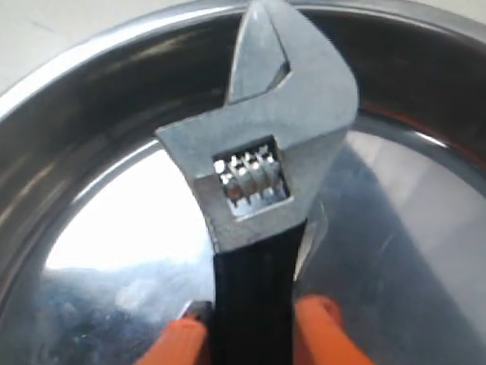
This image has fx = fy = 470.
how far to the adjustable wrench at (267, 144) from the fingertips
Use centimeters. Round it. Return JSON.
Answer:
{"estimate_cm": 5}
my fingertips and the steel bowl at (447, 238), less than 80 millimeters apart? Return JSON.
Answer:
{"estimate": true}
